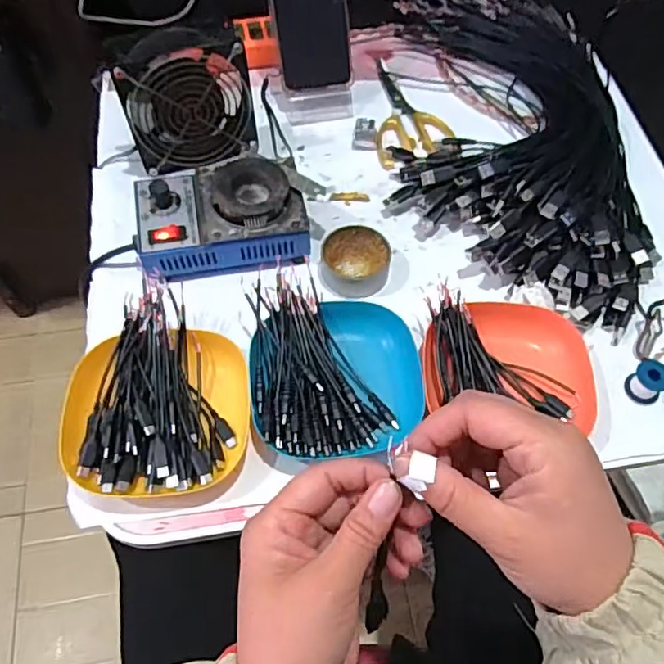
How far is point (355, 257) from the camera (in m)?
0.527
